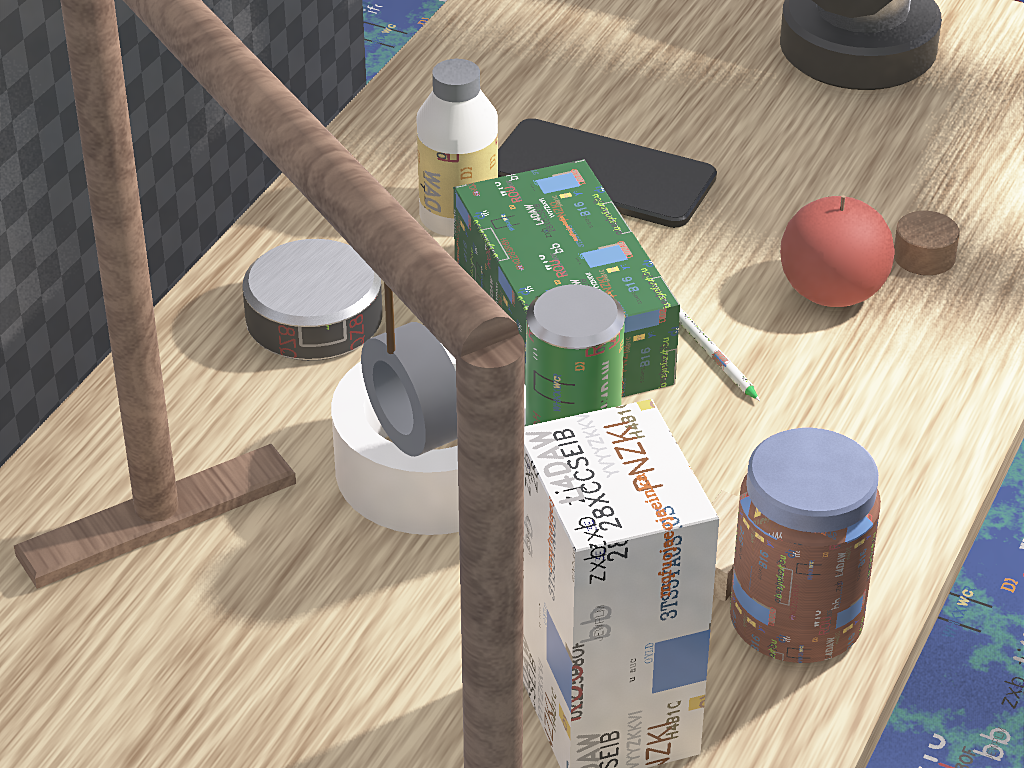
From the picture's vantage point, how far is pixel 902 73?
1652 millimetres

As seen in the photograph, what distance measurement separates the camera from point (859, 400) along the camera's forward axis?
4.620ft

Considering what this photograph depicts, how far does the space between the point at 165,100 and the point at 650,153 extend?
41.5 centimetres

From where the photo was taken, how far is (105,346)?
181.5cm

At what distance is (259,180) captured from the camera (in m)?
1.970

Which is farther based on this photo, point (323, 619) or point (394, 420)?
point (323, 619)

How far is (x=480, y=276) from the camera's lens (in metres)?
1.451

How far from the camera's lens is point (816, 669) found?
1245mm

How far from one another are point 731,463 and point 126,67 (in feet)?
2.005

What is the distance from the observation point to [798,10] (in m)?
1.674

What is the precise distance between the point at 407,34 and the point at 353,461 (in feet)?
5.423

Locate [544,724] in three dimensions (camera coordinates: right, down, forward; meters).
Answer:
(0.017, 0.175, 1.208)

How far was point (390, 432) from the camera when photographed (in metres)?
0.957

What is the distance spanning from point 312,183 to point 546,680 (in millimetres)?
371

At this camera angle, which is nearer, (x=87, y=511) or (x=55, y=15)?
(x=87, y=511)

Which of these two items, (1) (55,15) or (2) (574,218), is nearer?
(2) (574,218)

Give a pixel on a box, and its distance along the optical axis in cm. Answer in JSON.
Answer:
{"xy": [616, 588], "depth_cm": 109.9}

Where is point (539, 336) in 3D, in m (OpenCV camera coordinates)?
(0.015, -0.025, 1.249)
